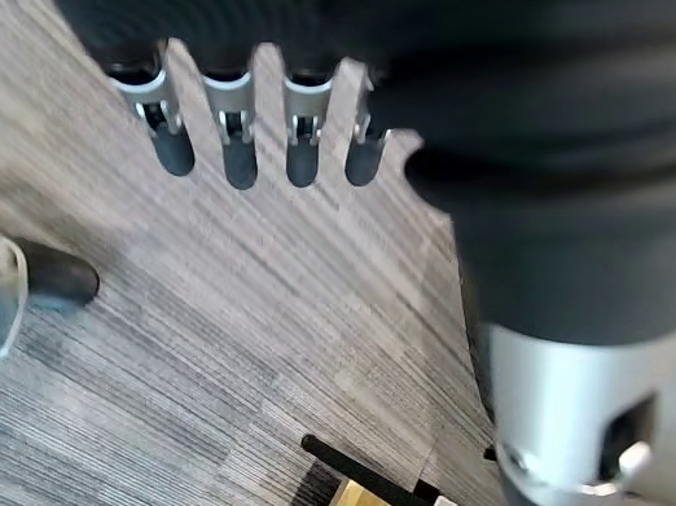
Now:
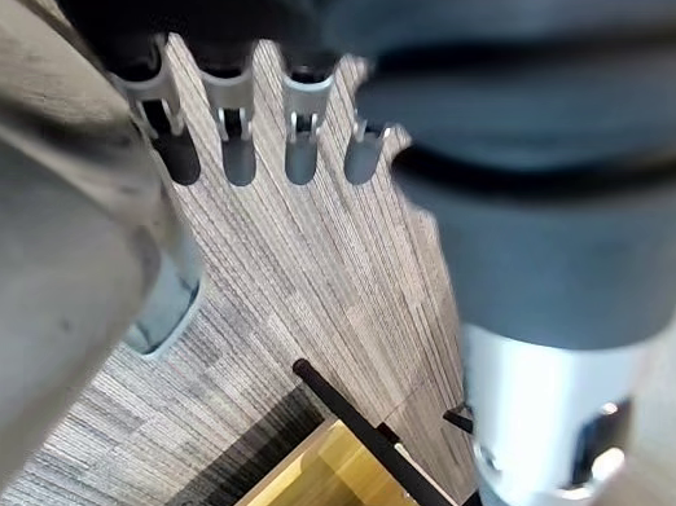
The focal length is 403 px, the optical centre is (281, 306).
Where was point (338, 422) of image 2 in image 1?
[353, 482]
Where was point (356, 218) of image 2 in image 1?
[308, 299]
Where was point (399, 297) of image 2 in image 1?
[378, 352]
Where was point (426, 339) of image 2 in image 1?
[426, 383]
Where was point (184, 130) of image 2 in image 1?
on the gripper
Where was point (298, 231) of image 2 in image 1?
[261, 324]
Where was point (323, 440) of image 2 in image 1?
[344, 505]
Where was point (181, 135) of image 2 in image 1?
on the gripper
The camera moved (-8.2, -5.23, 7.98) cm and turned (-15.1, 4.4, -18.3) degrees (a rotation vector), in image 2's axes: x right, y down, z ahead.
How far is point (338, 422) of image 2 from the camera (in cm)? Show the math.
Same point in image 1: (353, 482)
Lens distortion: small
With the camera's turn undone = (353, 482) rotated by (15.1, -4.4, 18.3) degrees = (280, 375)
Shift in x = 280 - 338 = -58 px
Pixels from centre = 280 - 281 = -1 px
Depth = (focal length * move right - pixels from centre * move ahead) / shift = (403 * (-8.2) - (-1) * 7.98) / (-58) = (-3304.6 - (-7.98)) / (-58) = -3296.62 / (-58) = 56.8 cm
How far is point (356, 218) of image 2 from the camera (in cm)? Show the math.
Same point in image 1: (308, 299)
Lens distortion: small
With the camera's turn undone = (308, 299) rotated by (15.1, -4.4, 18.3) degrees = (296, 196)
Shift in x = 296 - 356 = -60 px
Pixels from centre = 296 - 281 = 15 px
Depth = (focal length * move right - pixels from centre * move ahead) / shift = (403 * (-8.2) - 15 * 7.98) / (-60) = (-3304.6 - 119.7) / (-60) = -3424.3 / (-60) = 57.1 cm
